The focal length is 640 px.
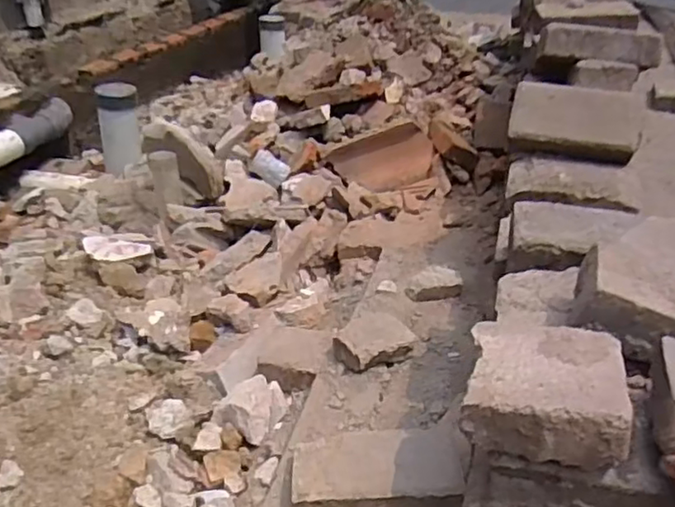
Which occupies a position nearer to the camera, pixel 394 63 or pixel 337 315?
pixel 337 315

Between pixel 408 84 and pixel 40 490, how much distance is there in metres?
1.42

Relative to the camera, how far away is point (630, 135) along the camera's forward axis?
1.07 meters

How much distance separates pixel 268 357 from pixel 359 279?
0.33 meters

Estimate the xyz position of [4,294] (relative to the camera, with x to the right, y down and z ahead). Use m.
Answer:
(-0.674, 0.083, 1.300)

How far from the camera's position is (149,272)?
1416 millimetres

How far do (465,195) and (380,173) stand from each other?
0.22m

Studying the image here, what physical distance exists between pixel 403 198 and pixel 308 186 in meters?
0.23

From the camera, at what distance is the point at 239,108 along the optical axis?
6.480 ft

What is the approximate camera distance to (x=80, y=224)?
187.5cm

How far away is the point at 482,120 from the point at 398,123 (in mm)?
263

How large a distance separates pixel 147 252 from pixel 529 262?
88.7 cm

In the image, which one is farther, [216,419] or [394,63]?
[394,63]

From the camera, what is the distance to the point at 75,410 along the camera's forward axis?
101.6cm

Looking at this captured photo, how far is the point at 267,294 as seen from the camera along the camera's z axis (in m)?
1.32

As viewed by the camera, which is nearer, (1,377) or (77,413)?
(77,413)

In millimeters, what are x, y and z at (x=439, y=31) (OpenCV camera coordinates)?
(320, -696, 2019)

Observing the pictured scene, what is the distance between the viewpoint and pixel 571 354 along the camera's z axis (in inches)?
19.78

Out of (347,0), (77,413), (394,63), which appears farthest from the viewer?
(347,0)

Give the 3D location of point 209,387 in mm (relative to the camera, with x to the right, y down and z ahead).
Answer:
(-220, 229, 1099)

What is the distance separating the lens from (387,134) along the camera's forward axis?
1640 millimetres

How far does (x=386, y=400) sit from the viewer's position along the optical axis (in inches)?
38.73

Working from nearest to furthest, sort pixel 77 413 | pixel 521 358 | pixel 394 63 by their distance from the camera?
pixel 521 358 < pixel 77 413 < pixel 394 63
